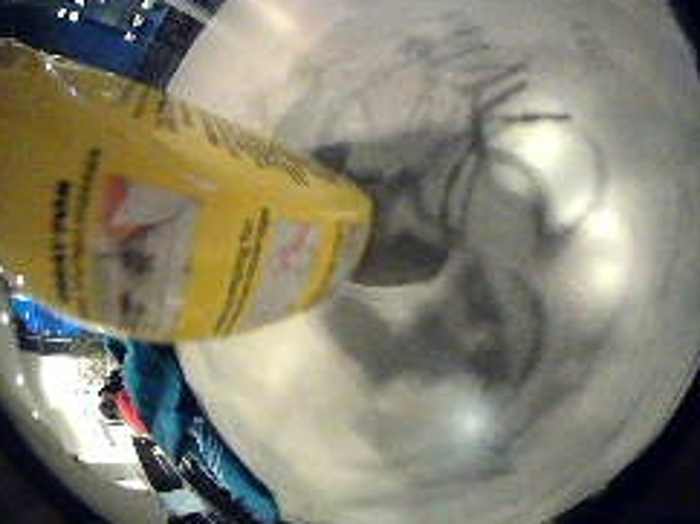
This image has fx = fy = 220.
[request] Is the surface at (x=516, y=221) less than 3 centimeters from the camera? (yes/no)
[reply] No
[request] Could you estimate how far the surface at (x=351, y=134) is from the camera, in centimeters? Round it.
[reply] Approximately 10 centimeters
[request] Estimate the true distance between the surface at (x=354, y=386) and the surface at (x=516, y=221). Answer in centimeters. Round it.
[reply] Approximately 11 centimeters
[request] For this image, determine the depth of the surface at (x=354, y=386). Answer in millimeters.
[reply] Approximately 116 millimeters
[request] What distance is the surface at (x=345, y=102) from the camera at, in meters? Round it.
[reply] Approximately 0.10 meters
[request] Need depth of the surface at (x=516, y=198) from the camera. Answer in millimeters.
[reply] Approximately 73 millimeters
